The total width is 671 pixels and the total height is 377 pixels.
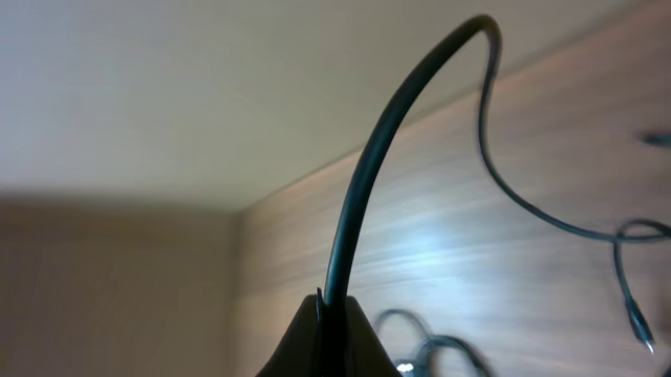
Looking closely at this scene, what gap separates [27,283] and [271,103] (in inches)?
31.80

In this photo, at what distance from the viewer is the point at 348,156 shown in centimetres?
73.0

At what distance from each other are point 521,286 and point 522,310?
29mm

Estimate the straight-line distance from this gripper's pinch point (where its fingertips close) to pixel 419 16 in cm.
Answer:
38.4

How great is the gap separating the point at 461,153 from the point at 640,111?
0.681ft

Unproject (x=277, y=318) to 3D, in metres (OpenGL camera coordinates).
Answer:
(-0.138, -0.331, -0.853)

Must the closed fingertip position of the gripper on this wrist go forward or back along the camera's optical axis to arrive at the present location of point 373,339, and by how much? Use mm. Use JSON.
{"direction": "back", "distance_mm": 27}

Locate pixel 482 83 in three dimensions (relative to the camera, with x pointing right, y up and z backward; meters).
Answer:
(0.225, 0.156, -0.506)

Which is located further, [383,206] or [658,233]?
[383,206]

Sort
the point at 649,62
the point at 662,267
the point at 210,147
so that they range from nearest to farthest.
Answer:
the point at 662,267, the point at 649,62, the point at 210,147

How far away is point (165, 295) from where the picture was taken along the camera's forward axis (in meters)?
1.000

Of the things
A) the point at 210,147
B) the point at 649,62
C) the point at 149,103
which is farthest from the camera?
the point at 210,147

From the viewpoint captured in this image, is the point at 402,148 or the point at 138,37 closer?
the point at 138,37

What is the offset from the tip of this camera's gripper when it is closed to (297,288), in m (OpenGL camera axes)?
(-0.082, -0.204, -0.708)

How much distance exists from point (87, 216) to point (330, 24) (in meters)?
0.912

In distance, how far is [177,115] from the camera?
0.564 m

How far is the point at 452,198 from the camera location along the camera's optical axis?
51.8 cm

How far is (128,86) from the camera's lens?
48.5cm

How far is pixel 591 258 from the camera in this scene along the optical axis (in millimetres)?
370

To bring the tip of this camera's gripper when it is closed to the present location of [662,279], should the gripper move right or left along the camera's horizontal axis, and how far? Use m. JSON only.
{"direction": "right", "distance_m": 0.318}

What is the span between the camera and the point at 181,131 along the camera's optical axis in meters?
0.615

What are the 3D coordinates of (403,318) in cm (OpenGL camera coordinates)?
(11.6, -21.5, -55.3)

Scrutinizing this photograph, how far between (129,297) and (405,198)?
834 mm

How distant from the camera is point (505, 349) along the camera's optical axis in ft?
1.389

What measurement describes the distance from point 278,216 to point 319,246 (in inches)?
8.38

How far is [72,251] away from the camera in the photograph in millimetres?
899

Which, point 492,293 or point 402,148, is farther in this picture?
point 402,148
